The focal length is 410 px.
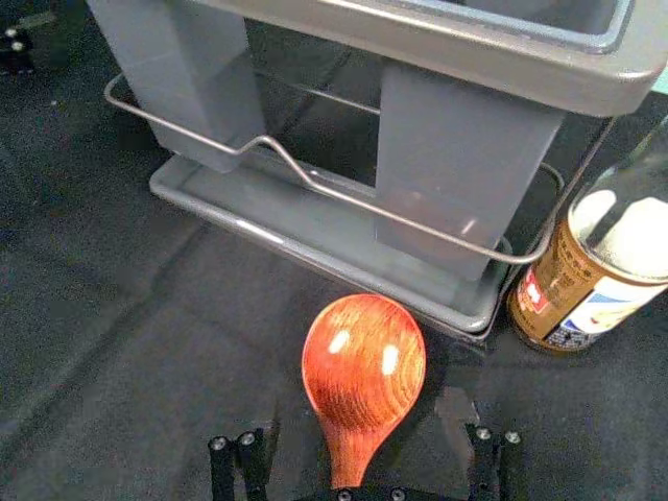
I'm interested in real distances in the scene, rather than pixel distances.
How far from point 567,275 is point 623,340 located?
0.093m

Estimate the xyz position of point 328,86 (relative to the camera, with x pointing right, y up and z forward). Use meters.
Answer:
(-0.004, 0.144, 0.358)

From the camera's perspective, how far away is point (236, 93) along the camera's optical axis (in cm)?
21.9

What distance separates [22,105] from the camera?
1.157 ft

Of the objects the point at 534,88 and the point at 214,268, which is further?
the point at 214,268

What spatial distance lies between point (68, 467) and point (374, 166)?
0.257 metres

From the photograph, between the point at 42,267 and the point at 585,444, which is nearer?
the point at 585,444

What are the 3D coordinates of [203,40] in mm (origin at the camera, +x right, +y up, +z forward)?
(-59, 96, 185)

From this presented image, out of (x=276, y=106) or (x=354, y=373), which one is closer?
(x=354, y=373)

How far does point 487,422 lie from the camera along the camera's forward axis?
0.673 ft

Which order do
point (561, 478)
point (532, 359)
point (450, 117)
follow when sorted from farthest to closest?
point (532, 359) > point (561, 478) > point (450, 117)

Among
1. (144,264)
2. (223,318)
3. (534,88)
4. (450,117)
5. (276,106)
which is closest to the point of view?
(534,88)

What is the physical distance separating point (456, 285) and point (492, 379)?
0.052m

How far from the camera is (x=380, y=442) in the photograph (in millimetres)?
188

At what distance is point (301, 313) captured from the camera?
24.0 cm

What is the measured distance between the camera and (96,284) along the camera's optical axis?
25.5 centimetres

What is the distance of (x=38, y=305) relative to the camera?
0.816 ft

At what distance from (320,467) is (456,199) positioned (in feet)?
0.464

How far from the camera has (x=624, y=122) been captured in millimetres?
322

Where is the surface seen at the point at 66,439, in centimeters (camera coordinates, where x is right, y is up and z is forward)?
(-13.8, -9.7, 21.0)

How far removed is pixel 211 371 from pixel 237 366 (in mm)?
14

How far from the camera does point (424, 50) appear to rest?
0.371 ft

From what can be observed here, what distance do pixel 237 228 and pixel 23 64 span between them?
0.155 m
